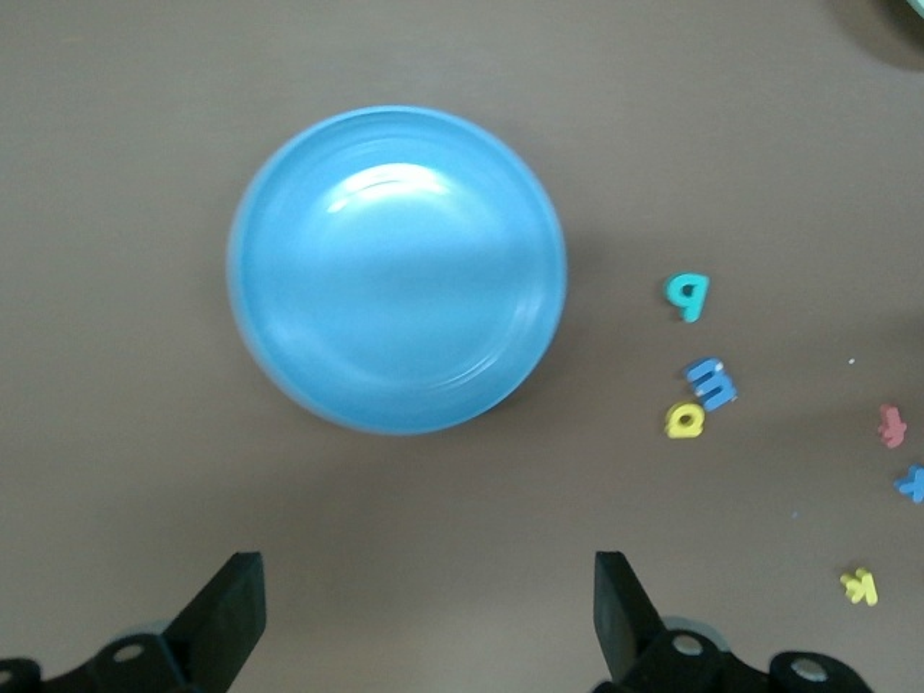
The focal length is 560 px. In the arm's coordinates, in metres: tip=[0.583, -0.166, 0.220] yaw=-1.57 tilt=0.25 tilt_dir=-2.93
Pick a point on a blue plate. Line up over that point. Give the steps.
Blue plate: at (396, 253)
Where the gripper would land: (432, 343)
Offset right in the picture ≈ -0.020 m
Offset up in the picture ≈ 0.058 m
Picture right, in the arm's axes = (cos(yaw), sin(yaw)) = (cos(-1.57), sin(-1.57)) = (0.001, -1.000)
Picture up, in the arm's axes = (-sin(yaw), cos(yaw)) = (1.000, 0.001)
Move = offset right · picture right + offset up · picture up = -0.020 · (0.001, -1.000) + 0.058 · (1.000, 0.001) = (0.058, 0.020) m
New position = tip + move = (0.583, -0.166) + (0.058, 0.020) = (0.641, -0.146) m
Distance to move = √(0.058² + 0.020²) = 0.061 m
Lined up before moving (within 0.02 m)? 0.061 ≥ 0.02, so no
